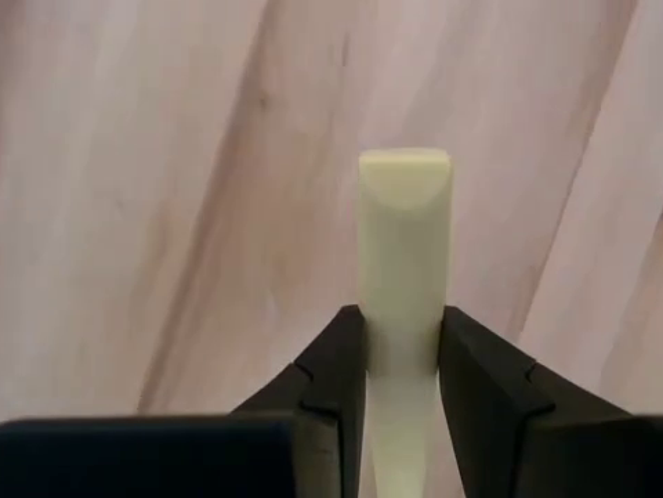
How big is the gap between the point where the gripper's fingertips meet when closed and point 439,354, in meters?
0.016

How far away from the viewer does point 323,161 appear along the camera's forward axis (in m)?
0.167

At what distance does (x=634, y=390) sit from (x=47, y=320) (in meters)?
0.243

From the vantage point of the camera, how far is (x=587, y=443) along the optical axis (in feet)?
0.139

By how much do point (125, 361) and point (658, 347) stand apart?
0.739ft

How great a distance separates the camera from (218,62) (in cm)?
16.0

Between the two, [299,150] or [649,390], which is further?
[649,390]

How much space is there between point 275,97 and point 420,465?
0.129 meters

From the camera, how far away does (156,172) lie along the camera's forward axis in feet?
0.527

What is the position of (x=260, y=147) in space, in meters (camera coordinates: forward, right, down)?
(0.164, -0.025, -0.037)

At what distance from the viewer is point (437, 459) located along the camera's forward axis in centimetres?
18.4

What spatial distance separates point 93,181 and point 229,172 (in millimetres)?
46

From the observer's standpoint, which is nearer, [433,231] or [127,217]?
[433,231]

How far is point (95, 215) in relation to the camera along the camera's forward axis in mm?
160

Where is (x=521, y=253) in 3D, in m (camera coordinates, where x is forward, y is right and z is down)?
(0.180, 0.079, 0.002)

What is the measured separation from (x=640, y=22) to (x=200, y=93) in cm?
18.0

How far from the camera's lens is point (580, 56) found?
0.175 meters

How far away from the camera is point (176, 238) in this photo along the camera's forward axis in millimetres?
163

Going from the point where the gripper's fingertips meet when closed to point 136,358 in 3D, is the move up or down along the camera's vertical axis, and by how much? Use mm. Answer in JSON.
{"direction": "down", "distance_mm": 20}

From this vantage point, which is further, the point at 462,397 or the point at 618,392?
the point at 618,392

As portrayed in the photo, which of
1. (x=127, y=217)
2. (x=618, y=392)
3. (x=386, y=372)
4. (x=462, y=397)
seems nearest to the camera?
(x=462, y=397)

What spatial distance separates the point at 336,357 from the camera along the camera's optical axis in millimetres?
77

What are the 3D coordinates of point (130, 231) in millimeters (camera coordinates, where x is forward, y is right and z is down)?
(161, -70, -6)

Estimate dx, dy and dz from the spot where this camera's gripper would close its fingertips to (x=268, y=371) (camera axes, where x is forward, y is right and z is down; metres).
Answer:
(0.063, -0.041, 0.027)

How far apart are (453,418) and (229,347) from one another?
0.342 ft

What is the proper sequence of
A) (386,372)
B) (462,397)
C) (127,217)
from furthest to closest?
1. (127,217)
2. (386,372)
3. (462,397)

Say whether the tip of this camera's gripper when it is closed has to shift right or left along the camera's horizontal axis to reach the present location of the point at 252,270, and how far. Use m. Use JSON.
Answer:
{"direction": "left", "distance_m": 0.047}
